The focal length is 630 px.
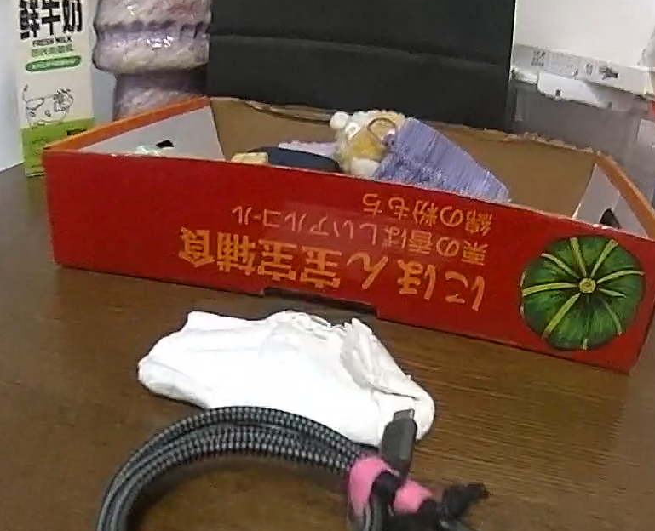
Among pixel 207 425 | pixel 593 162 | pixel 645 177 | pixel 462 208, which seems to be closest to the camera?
pixel 207 425

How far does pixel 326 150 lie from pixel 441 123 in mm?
100

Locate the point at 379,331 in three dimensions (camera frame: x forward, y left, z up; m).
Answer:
(0.300, -0.025, -0.031)

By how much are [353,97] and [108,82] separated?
0.27 m

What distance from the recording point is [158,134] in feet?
1.45

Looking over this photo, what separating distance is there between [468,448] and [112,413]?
5.28 inches

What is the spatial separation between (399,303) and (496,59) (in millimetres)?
263

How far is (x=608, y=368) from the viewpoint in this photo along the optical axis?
0.943 feet

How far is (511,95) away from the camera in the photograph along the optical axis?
48.0 cm

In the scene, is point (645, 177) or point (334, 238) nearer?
point (334, 238)

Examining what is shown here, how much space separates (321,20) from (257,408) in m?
0.39

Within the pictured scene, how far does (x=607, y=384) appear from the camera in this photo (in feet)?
0.91

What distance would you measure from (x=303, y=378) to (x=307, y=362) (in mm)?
11

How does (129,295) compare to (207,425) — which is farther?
(129,295)

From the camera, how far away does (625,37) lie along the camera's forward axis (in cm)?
53.4

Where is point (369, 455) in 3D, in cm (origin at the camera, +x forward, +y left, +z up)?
(18.7, -1.3, -5.8)

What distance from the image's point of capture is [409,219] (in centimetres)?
28.7

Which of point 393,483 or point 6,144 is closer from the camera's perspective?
point 393,483

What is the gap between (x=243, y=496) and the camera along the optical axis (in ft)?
0.62

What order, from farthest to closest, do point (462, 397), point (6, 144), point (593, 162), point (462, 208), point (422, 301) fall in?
point (6, 144)
point (593, 162)
point (422, 301)
point (462, 208)
point (462, 397)

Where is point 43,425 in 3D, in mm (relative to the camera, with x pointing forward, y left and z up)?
(214, 106, -57)

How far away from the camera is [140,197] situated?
1.037 feet

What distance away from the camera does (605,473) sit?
21.5 cm
